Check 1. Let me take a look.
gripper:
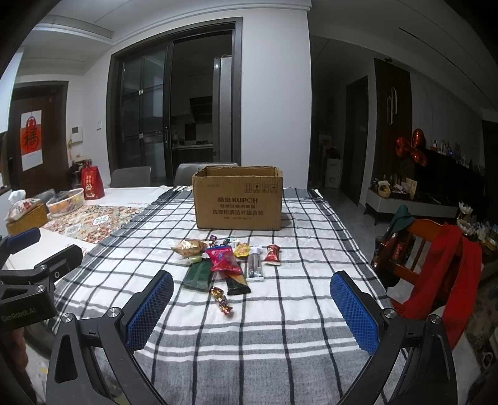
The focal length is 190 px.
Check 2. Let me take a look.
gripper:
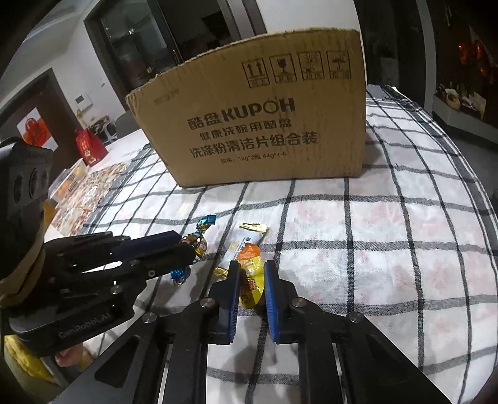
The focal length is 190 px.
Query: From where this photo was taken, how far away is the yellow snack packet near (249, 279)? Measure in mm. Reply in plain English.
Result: That's 123mm.
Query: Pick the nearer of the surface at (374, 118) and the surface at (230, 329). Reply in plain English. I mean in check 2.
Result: the surface at (230, 329)
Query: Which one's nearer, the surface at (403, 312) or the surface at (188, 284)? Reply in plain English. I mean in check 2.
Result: The closer one is the surface at (403, 312).
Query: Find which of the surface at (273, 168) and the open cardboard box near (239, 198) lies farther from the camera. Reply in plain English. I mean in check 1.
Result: The surface at (273, 168) is further.
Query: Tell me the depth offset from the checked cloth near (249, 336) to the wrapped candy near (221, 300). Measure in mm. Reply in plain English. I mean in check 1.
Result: About 53mm further away.
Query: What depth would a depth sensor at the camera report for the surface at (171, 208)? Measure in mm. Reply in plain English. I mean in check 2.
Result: 239mm.
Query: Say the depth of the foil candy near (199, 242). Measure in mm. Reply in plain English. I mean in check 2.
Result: Depth: 149mm.
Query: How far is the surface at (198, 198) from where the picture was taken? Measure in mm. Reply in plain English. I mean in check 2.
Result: It's about 233mm away.
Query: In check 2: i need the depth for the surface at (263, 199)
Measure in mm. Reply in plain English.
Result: Close to 202mm.
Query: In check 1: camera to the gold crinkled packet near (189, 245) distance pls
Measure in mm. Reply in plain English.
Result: Roughly 383mm.
